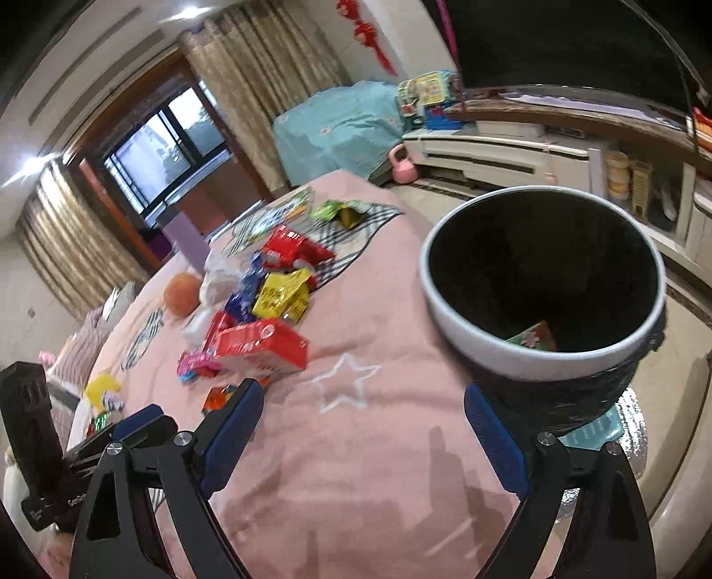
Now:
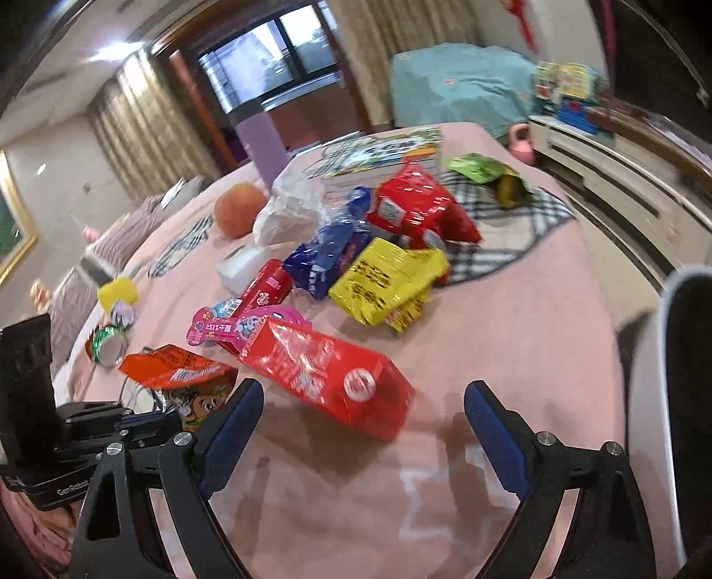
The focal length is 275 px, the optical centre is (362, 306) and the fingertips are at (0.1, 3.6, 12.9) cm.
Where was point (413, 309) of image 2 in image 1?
[300, 304]
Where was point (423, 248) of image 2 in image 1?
[295, 270]
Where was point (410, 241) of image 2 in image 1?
[287, 269]
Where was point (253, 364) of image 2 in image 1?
[220, 353]
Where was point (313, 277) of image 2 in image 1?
[243, 310]
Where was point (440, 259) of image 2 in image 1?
[305, 272]
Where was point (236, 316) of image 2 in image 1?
[205, 349]
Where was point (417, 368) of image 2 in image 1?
[307, 331]
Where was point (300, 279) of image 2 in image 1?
[237, 315]
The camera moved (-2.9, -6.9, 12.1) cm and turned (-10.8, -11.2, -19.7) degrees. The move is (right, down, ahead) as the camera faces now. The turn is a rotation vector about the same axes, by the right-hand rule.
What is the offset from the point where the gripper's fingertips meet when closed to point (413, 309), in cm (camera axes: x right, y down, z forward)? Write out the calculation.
Match in image 1: (300, 304)
Lens distortion: small
With the camera's turn undone = (300, 304) rotated by (10.8, 11.2, 19.7) degrees = (366, 241)
Shift in y = 241 - 309 = -68 px
Pixels from centre = 241 - 306 = -65 px
Depth = (focal length × move down - pixels from centre × move ahead) / shift = (275 × (-6.9) - (-65) × 12.1) / (-68) = (-1897.5 - (-786.5)) / (-68) = -1111 / (-68) = 16.3 cm
Right of the camera = (x - centre x) × depth / focal length = (413 - 362) × 16.3 / 275 = 3.0 cm
Down from the camera = (y - centre y) × depth / focal length = (309 - 306) × 16.3 / 275 = 0.2 cm
Offset = (right, down, depth) - fingertips = (3.0, 0.2, 16.3) - (0.1, 3.6, 12.9) = (2.9, -3.4, 3.4) cm
Between the fingers? no
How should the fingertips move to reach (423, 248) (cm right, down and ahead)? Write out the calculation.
Match in image 1: (295, 270)
Lens distortion: too large to triangulate
Estimated depth ≈ 17.0 cm
Right of the camera ≈ 4.0 cm
Down from the camera ≈ -3.7 cm
Offset = (right, down, depth) - fingertips = (4.0, -3.7, 17.0) - (0.1, 3.6, 12.9) = (3.9, -7.3, 4.1) cm
Between the fingers? no
